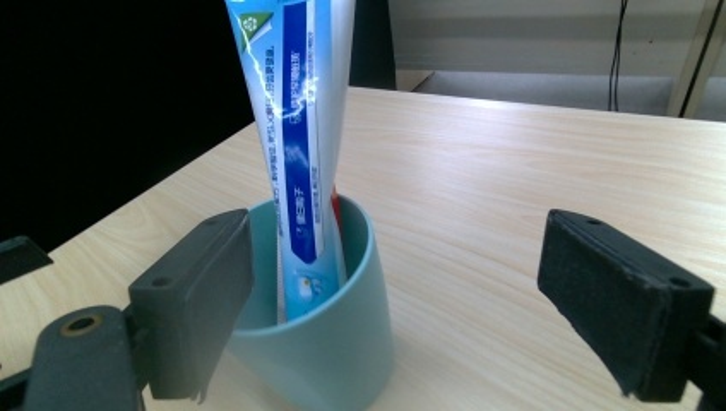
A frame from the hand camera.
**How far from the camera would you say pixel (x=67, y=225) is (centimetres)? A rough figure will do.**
67 centimetres from the camera.

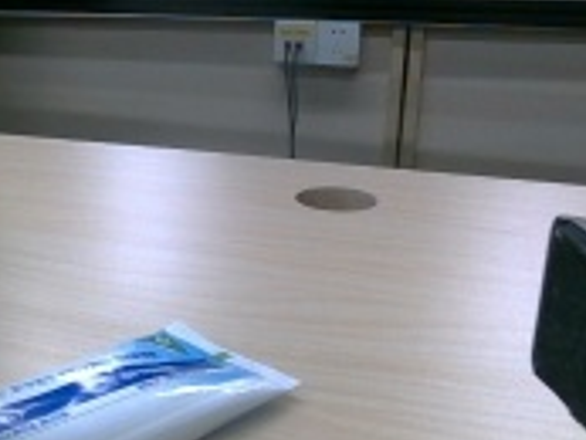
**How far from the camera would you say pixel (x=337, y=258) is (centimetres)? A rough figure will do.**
37 centimetres from the camera.

